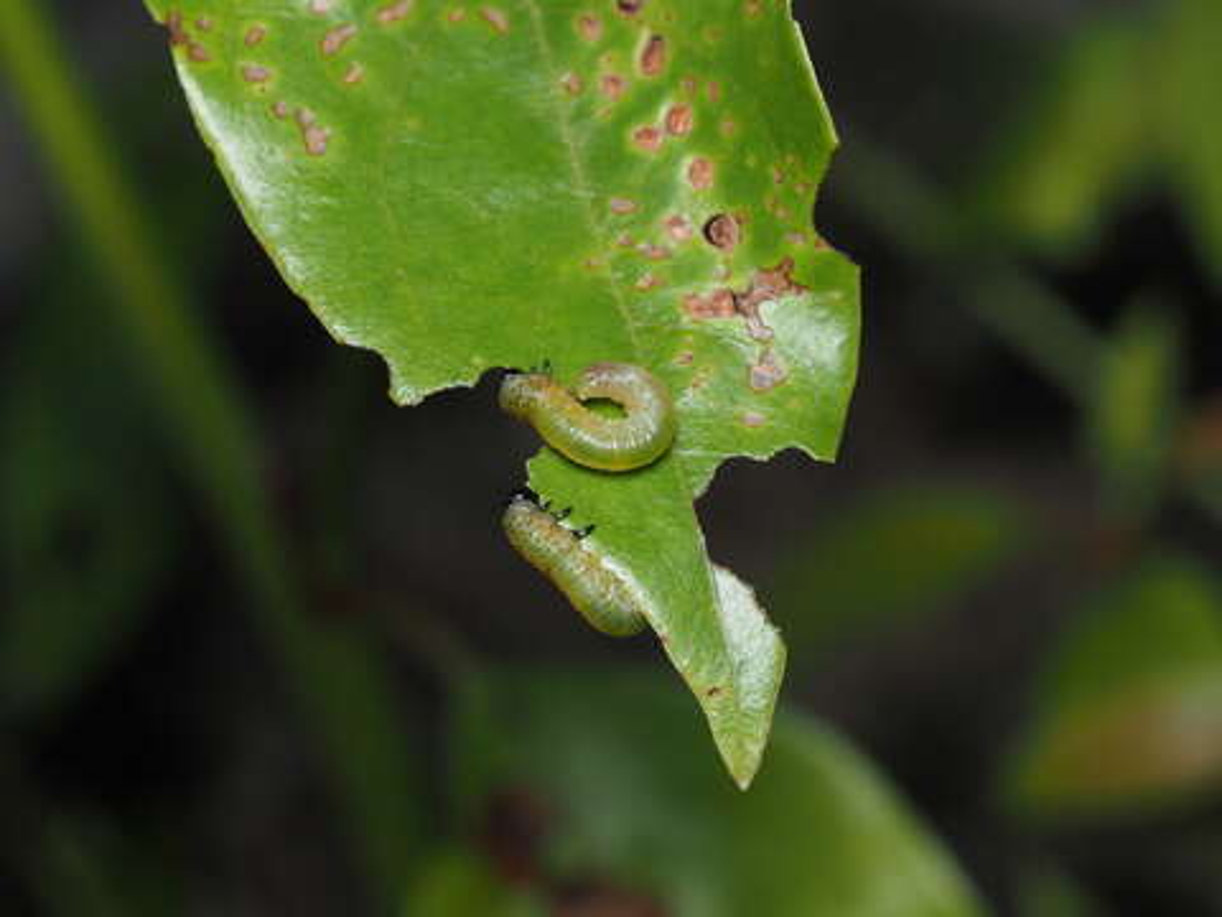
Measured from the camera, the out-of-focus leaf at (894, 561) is 186 mm away.
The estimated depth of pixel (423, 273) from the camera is 108 mm.
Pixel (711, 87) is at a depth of 111 mm.
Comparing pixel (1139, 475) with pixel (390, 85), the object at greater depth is pixel (1139, 475).
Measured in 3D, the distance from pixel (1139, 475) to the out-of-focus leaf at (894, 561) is 18 mm.
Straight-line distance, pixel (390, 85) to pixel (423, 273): 8 mm.
